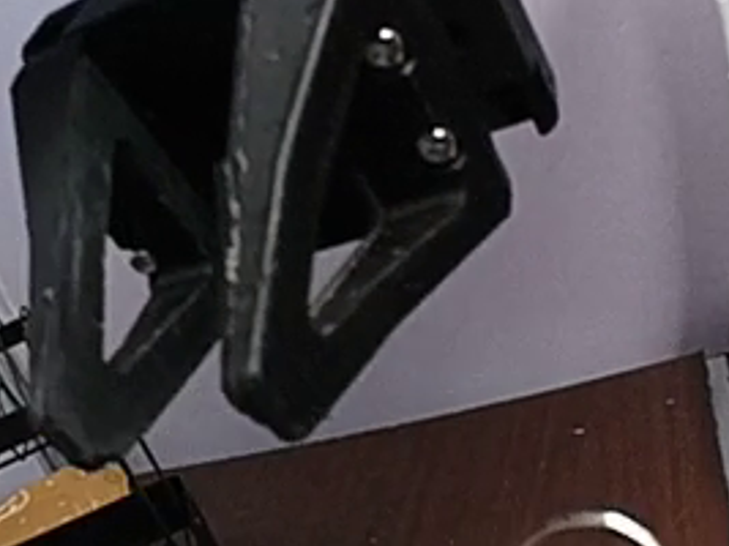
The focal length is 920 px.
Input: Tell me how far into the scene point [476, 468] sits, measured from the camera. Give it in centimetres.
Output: 69.5 centimetres
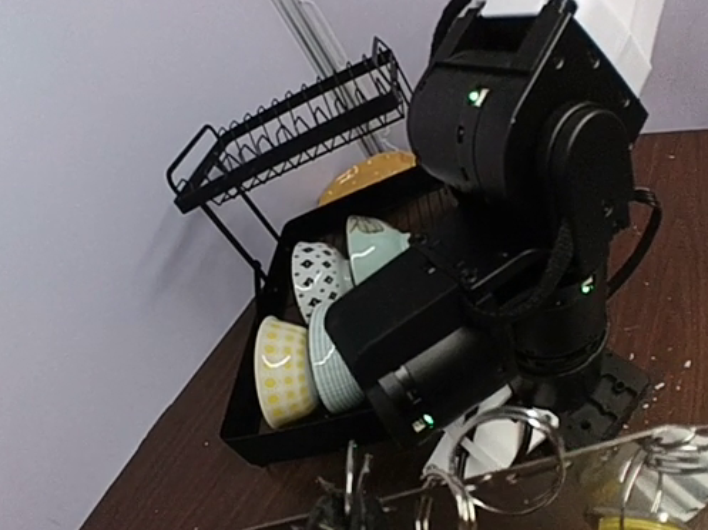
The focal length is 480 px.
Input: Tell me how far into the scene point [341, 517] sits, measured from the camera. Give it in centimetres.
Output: 8.1 centimetres
